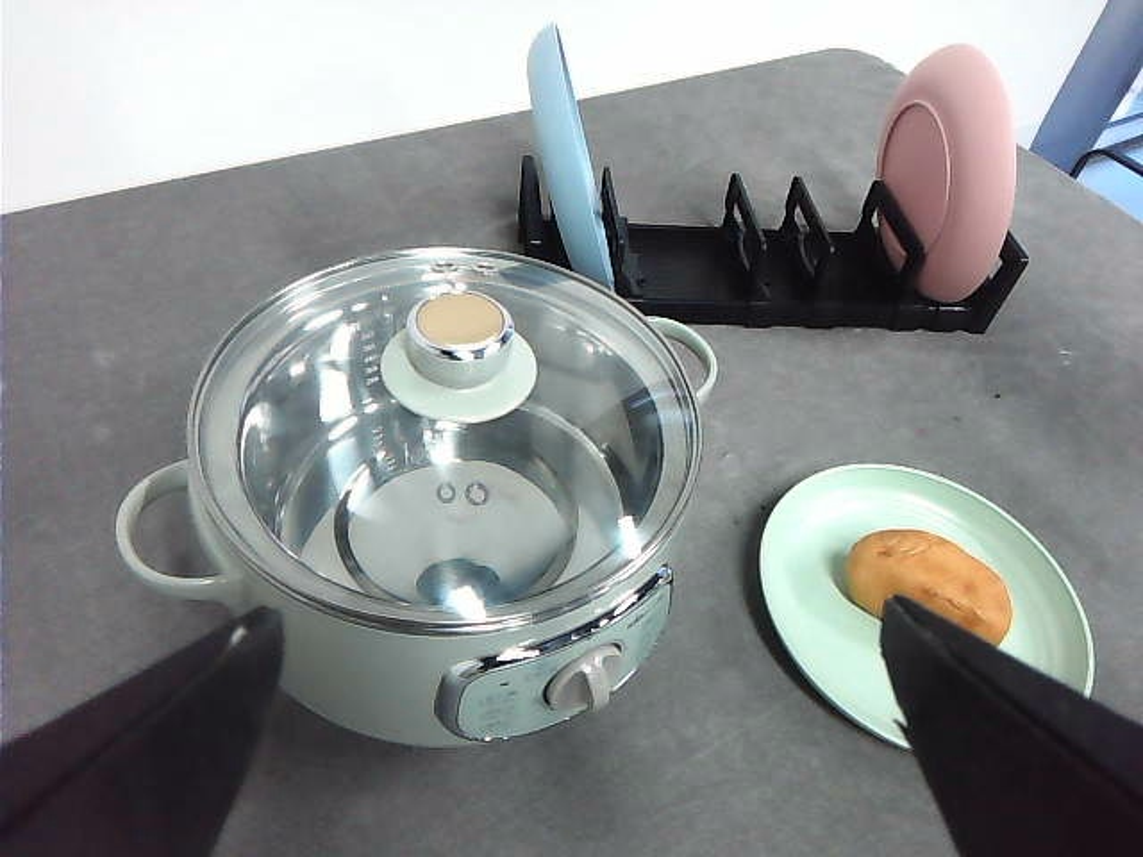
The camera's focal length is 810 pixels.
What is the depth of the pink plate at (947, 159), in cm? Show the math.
True span ≈ 19.3 cm
Edges: (946, 47), (946, 300)
Span in pixels = 300 − 47 = 253 px
Distance = focal length × true span ÷ span in pixels = 810 × 19.3 ÷ 253 = 61.8 cm
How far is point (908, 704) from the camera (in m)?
0.106
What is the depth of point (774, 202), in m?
0.825
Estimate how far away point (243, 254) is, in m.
0.670
